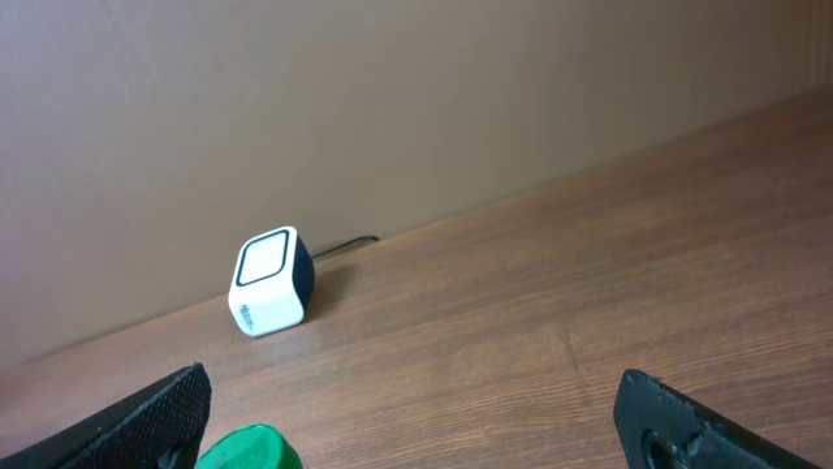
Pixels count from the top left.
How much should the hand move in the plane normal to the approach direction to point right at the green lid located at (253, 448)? 9.0 centimeters to the left, then 13.6 centimeters down
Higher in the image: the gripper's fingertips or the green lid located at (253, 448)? the gripper's fingertips
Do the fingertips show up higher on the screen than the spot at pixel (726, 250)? no
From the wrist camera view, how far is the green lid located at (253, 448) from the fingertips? 18.6 centimeters
